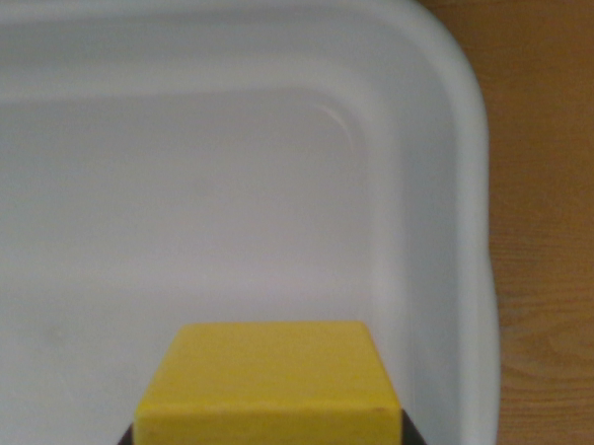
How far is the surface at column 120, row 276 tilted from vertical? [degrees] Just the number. 89
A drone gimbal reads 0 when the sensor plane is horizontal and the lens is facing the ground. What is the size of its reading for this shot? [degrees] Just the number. 11
